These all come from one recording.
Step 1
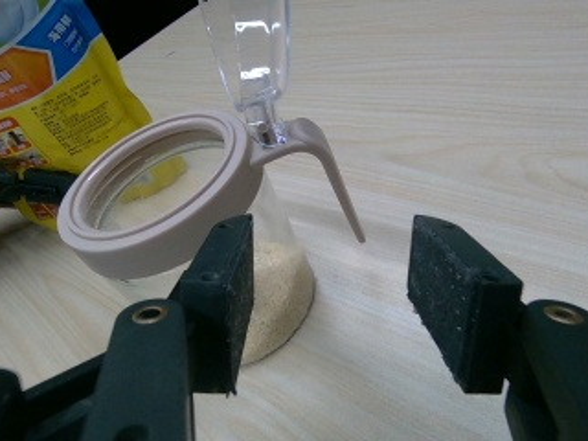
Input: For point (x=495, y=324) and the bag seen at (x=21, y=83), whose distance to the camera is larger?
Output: The bag seen at (x=21, y=83)
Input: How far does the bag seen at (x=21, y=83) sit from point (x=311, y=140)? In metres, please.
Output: Around 0.204m
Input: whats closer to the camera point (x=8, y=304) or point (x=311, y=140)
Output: Point (x=311, y=140)
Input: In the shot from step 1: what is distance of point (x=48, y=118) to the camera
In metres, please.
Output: Around 0.258m
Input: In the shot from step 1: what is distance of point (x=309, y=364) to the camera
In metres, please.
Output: Around 0.181m
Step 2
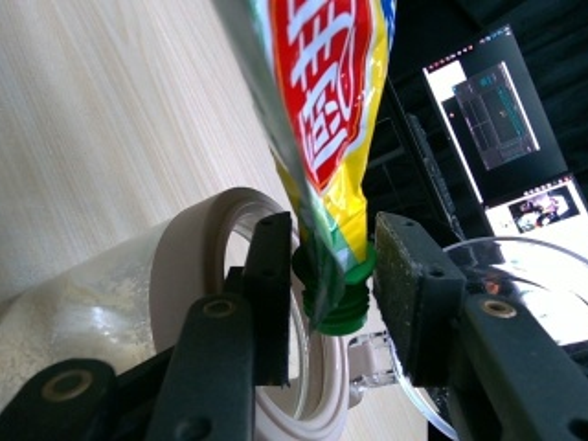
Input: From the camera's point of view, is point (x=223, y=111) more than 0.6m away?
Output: No
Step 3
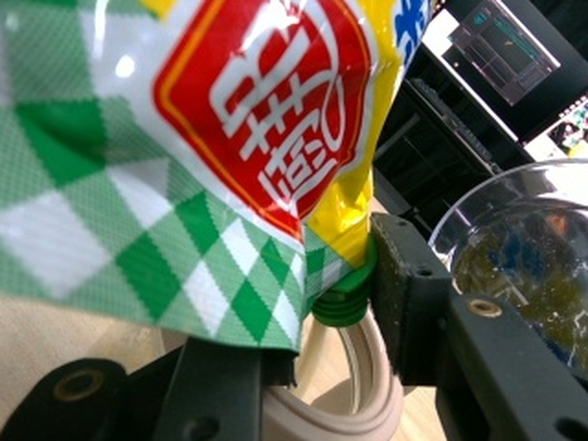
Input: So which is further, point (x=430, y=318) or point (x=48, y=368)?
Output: Point (x=48, y=368)
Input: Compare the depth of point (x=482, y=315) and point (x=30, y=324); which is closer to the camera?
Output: Point (x=482, y=315)
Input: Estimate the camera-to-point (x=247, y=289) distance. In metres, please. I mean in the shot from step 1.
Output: Around 0.091m
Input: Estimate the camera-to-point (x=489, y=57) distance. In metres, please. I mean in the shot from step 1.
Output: Around 0.305m
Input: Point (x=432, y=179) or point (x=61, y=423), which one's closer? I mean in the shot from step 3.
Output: Point (x=61, y=423)
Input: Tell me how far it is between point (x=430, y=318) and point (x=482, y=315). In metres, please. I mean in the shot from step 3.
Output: Around 0.011m
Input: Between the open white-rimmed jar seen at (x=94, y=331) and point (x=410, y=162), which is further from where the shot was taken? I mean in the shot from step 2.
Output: Point (x=410, y=162)
